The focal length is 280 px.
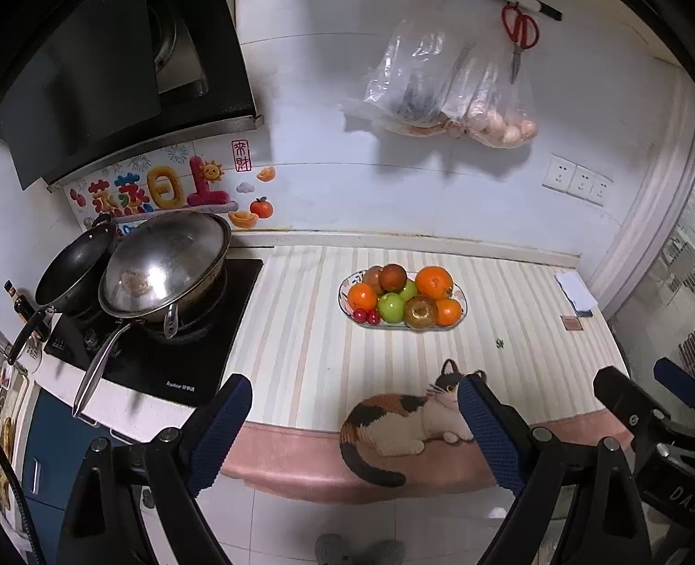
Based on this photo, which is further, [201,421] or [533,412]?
[533,412]

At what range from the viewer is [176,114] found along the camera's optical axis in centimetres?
40.7

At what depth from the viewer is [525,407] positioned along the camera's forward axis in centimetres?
42.0

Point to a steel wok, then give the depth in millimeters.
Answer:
(163, 266), 420 millimeters

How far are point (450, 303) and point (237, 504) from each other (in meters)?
1.169

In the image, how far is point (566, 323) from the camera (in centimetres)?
56.2

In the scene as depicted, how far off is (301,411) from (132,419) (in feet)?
1.203

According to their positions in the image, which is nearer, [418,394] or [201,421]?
[201,421]

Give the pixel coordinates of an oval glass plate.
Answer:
(461, 309)

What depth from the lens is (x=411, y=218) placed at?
0.685 metres

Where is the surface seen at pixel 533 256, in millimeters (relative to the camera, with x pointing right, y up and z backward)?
(571, 88, -714)

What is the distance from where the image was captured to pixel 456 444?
1.261 feet

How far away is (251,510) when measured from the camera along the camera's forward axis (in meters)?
0.822

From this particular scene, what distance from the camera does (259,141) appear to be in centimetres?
55.1

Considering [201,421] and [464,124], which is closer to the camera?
[201,421]

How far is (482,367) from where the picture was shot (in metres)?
0.490

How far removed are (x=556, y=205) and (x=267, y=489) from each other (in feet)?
3.173

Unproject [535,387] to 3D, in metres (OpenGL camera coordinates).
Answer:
(0.389, -0.212, -0.447)

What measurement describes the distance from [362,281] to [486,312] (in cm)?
30.1
